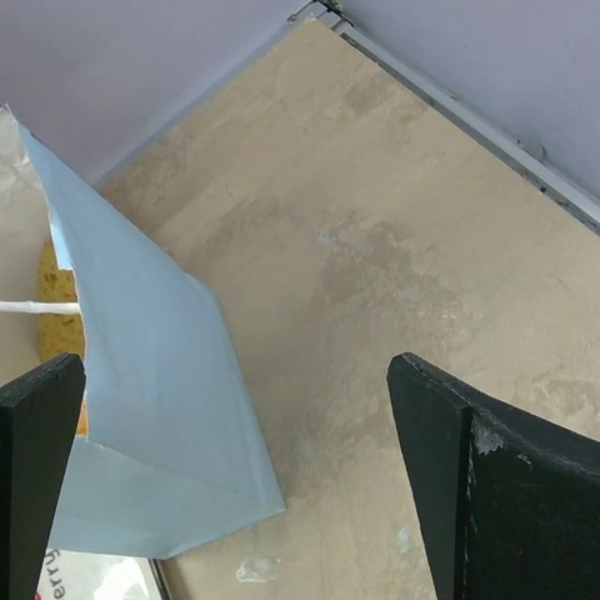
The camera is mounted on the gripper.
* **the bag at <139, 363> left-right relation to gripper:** Left
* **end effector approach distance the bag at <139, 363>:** 7.2 cm
